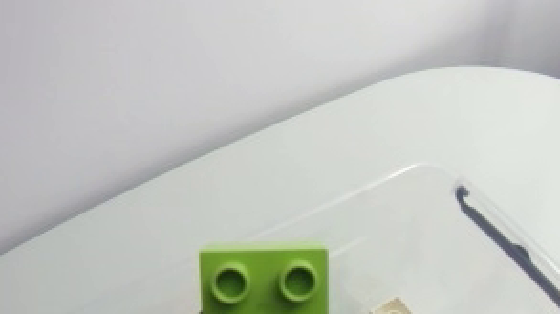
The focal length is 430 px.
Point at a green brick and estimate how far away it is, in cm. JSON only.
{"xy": [266, 305], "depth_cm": 10.4}
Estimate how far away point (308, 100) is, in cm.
66.7
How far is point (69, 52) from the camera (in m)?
0.412
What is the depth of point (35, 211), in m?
0.504
